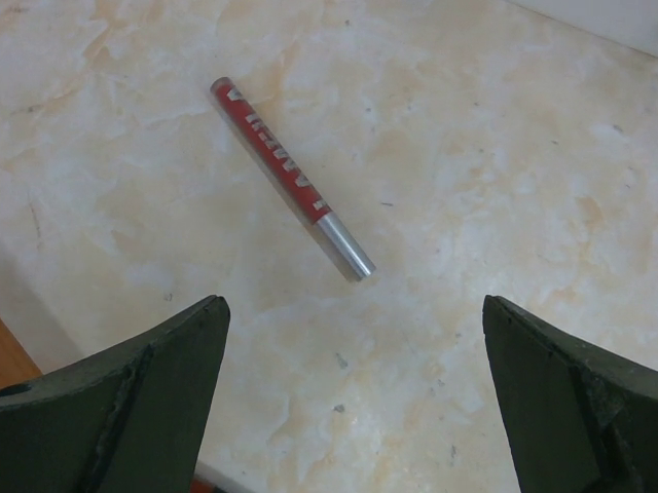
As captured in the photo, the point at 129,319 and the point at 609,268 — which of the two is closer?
the point at 129,319

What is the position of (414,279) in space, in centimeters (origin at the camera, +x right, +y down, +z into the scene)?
(4.9, 1.9, 25.1)

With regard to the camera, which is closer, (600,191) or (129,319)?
(129,319)

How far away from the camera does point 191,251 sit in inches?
9.59

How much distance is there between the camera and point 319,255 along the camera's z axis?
0.25 m

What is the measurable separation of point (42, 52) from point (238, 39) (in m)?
0.10

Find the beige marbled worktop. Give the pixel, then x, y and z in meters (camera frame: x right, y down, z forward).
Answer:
(579, 205), at (0.153, -0.025, 0.261)

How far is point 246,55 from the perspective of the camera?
25.5 centimetres

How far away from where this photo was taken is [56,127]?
24.4 centimetres

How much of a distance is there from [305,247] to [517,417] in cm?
15.6

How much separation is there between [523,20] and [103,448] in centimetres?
30.6

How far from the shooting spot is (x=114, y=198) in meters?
0.24

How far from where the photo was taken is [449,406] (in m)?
0.25

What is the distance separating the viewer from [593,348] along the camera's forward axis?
0.09 m

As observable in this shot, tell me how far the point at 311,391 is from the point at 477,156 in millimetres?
166

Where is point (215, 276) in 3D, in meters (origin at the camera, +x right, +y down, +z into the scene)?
(-0.061, 0.016, 0.243)

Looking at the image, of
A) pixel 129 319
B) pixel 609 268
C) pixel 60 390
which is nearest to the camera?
pixel 60 390

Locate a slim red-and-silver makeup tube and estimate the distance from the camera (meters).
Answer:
(291,180), 0.239 meters

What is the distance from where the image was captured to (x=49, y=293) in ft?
0.78
